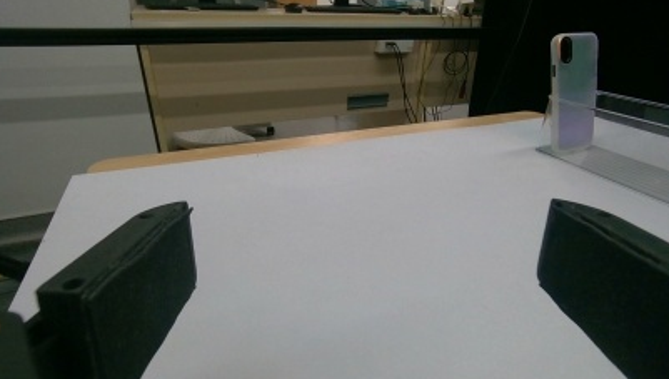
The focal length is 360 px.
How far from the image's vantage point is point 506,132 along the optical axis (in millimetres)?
565

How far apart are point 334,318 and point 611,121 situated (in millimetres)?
388

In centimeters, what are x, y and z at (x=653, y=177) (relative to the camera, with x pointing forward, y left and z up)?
(37.5, -32.6, 1.2)

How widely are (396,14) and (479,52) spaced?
39.3 centimetres

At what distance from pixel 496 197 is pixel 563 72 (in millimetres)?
213

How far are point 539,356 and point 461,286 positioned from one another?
0.201 ft

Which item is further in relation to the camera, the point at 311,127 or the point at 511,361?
the point at 311,127

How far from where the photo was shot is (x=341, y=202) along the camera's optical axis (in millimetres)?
350

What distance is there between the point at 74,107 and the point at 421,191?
51.03 inches

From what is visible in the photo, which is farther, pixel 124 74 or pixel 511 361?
pixel 124 74

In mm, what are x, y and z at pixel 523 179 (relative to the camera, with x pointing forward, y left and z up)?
(411, -212, 11)

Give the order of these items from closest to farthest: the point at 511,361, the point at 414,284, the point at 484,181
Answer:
the point at 511,361 → the point at 414,284 → the point at 484,181

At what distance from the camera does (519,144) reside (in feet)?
1.686

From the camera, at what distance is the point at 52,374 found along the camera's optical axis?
0.180 ft

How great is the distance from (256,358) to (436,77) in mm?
1770

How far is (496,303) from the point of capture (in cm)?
23.7

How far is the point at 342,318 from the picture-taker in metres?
0.221

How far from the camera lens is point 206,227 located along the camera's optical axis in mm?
303

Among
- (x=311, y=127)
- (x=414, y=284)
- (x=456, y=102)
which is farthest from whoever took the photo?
(x=456, y=102)

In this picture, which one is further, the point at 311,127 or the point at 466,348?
the point at 311,127

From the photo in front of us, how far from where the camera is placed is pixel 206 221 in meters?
0.314

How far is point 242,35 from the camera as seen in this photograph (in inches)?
41.44

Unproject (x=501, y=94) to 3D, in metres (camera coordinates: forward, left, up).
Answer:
(1.546, -0.706, 0.403)
